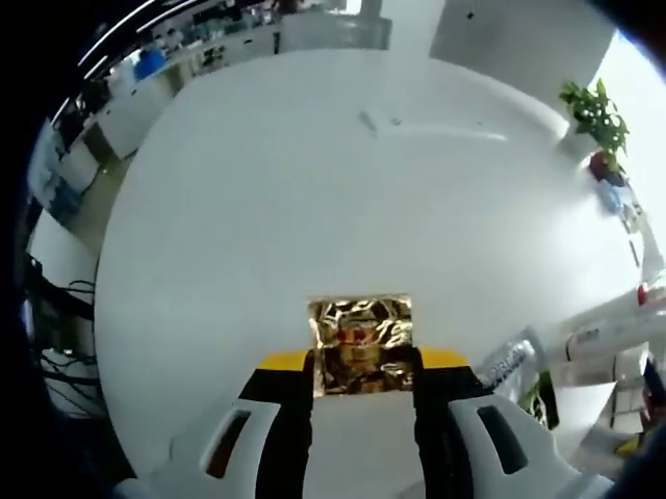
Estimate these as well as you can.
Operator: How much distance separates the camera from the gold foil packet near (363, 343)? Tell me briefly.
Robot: Approximately 12.5cm.
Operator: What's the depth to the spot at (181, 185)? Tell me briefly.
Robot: The spot at (181, 185) sits about 20.3cm away.
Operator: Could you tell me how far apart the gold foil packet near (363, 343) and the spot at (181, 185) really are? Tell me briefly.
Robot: They're about 27.4cm apart.
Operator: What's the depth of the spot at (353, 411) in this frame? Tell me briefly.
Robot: Somewhere near 13.3cm.
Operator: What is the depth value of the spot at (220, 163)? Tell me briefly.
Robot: Looks like 22.0cm.
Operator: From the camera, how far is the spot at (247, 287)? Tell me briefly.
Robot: It's 16.4cm away.
